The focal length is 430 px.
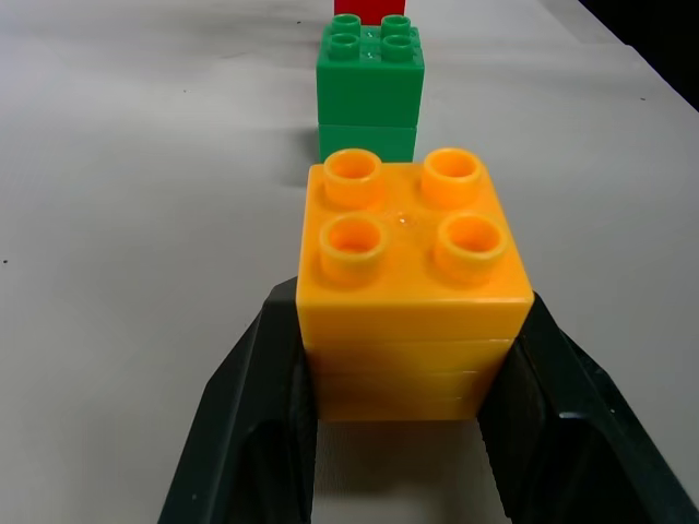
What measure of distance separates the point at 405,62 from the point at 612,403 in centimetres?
10.3

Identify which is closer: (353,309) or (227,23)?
(353,309)

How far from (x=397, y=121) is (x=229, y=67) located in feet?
0.37

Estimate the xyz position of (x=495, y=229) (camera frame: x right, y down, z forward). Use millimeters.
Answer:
(22, -5, 66)

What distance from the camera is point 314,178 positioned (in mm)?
81

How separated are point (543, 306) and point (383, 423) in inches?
1.41

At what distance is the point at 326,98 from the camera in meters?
0.13

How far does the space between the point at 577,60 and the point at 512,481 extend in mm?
226

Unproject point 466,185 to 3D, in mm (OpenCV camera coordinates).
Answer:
(20, -13, 73)

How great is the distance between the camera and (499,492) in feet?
0.25

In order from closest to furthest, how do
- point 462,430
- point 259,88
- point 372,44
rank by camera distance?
1. point 462,430
2. point 372,44
3. point 259,88

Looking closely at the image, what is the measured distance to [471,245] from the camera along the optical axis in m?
0.07

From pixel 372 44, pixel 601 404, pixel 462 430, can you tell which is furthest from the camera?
pixel 372 44

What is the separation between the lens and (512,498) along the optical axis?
0.228 feet

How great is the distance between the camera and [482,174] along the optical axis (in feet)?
0.26

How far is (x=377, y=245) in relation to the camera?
6.3cm

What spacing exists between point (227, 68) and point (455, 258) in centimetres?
18.5

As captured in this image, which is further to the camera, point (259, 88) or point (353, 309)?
point (259, 88)

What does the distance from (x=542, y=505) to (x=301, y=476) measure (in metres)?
0.04

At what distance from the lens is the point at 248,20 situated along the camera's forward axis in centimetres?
24.2

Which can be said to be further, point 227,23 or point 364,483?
point 227,23

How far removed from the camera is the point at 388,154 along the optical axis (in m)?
0.14

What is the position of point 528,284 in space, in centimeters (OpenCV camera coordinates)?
(2.6, 0.3, 6.3)
